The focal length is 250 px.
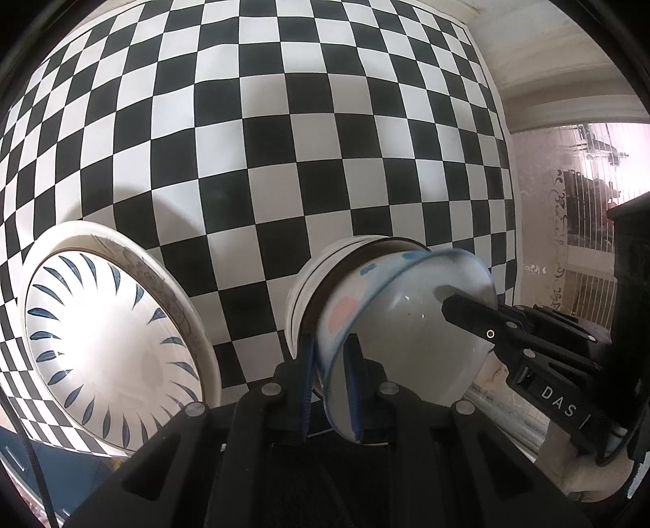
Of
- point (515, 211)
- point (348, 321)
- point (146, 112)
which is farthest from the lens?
point (515, 211)

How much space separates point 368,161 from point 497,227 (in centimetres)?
21.0

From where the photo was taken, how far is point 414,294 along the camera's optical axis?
0.17m

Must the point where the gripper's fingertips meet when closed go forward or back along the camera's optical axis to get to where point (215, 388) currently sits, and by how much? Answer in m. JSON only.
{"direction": "forward", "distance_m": 0.027}

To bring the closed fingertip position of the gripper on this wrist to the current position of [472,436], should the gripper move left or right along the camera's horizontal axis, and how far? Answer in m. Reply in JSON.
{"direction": "right", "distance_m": 0.041}

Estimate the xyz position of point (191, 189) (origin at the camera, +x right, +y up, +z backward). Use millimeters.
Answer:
(-110, 69, -168)

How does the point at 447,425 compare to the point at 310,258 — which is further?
the point at 310,258

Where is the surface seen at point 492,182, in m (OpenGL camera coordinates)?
(0.220, 0.126, -0.265)

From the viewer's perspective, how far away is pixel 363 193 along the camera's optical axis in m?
0.21

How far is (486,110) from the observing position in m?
0.25

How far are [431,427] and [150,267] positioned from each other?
16.5 centimetres

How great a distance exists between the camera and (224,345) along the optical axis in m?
0.20

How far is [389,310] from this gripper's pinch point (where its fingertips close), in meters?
0.06

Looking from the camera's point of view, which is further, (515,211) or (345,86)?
(515,211)

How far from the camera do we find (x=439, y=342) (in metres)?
0.17

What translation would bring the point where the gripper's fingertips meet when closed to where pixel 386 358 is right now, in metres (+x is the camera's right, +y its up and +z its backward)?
(0.044, -0.027, -0.044)

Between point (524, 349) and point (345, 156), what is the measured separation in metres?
0.20

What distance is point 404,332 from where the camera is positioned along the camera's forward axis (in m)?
0.17

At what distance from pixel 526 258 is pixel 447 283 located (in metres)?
0.31

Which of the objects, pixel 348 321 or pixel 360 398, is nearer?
pixel 360 398

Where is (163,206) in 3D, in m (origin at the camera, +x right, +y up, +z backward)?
(-0.133, 0.056, -0.163)

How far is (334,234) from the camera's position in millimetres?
211

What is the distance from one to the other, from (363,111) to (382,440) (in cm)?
24.9

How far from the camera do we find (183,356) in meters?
0.15

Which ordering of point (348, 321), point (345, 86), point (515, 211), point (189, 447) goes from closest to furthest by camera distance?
point (189, 447), point (348, 321), point (345, 86), point (515, 211)

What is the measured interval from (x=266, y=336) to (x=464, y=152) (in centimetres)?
30.2

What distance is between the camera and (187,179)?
166 mm
